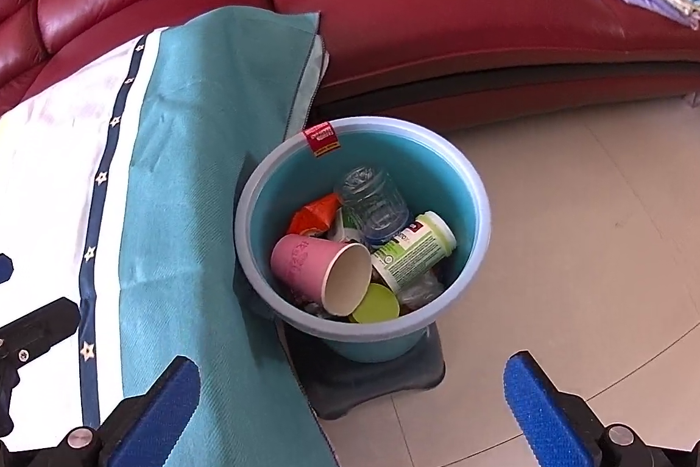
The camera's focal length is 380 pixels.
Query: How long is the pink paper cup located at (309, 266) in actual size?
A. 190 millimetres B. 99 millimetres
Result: B
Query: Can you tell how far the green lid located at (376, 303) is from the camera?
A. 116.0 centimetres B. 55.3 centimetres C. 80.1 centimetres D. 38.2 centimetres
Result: D
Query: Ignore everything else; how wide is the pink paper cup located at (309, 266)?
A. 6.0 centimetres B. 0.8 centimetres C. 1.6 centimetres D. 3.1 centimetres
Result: A
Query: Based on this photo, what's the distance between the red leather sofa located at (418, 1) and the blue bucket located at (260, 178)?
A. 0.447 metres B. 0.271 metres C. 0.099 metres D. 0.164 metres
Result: A
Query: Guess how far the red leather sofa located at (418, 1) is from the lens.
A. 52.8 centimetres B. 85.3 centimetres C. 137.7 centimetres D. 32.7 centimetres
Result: A
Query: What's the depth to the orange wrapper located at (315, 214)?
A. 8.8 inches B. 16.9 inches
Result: B
